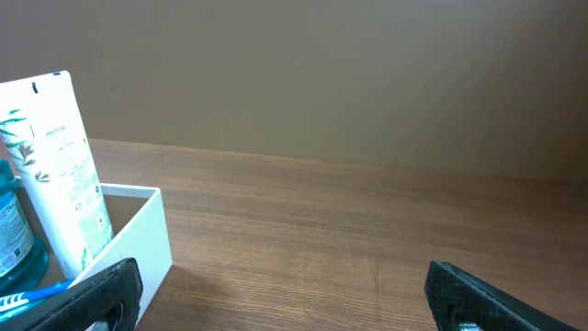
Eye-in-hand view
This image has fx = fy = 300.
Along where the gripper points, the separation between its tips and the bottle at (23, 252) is 150 millimeters.
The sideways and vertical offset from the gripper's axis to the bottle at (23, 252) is 259 millimeters to the left and 124 millimeters down.
